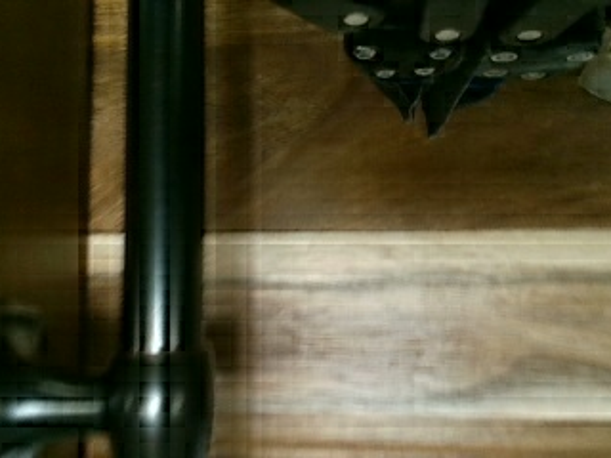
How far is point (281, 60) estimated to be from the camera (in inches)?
9.06

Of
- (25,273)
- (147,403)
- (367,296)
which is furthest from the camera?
(367,296)

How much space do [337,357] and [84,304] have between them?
0.098m

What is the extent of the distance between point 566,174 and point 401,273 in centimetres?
7.0

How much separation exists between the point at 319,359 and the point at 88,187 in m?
0.111

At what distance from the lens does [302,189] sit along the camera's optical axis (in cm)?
22.4

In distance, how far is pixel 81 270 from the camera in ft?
0.734

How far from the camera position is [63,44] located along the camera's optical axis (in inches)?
8.46

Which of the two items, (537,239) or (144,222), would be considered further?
(537,239)

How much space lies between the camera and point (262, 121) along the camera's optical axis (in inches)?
8.99

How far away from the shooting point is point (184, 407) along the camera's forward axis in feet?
0.493

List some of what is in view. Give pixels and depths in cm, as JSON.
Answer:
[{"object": "handle", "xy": [161, 191], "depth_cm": 16.0}]

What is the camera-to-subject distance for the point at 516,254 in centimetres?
21.4

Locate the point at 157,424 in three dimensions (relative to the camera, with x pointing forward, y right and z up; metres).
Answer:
(0.148, -0.037, -0.049)

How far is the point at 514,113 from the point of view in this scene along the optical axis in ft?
0.717

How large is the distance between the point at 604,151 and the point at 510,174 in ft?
0.112

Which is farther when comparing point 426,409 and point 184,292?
point 426,409

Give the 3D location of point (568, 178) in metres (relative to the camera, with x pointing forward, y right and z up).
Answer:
(0.214, 0.096, 0.018)
